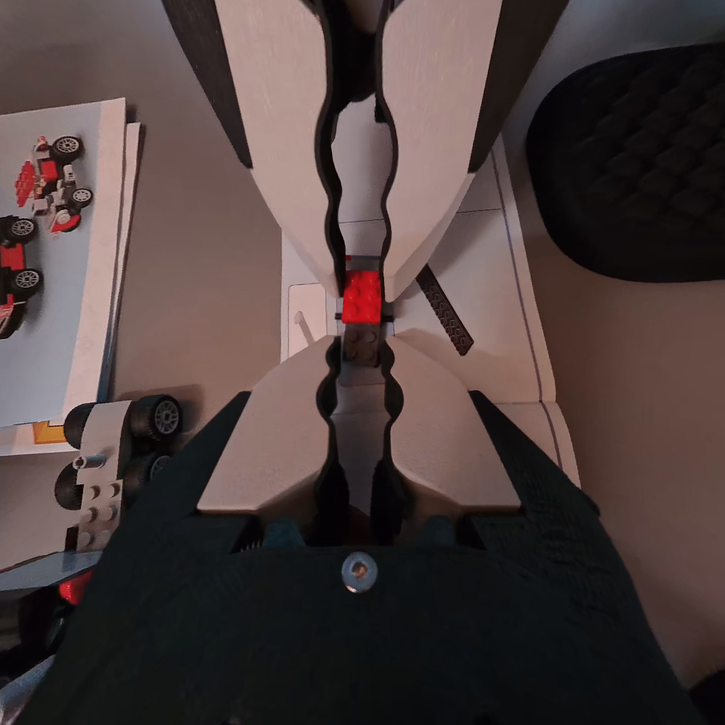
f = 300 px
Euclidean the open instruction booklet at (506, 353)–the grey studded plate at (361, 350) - 7 cm.
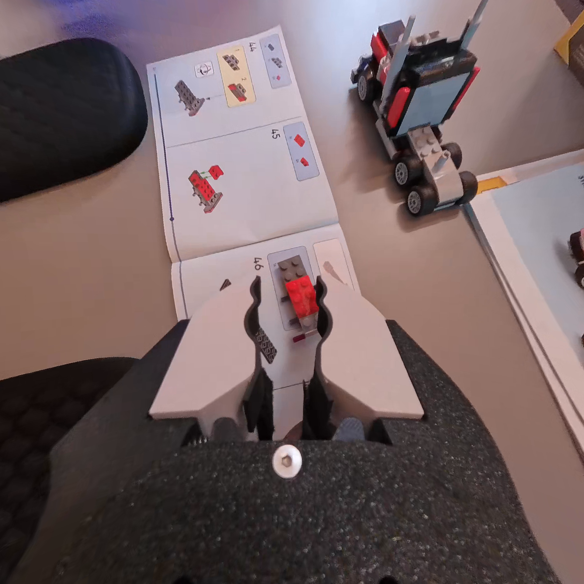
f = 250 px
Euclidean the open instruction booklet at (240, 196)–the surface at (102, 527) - 19 cm.
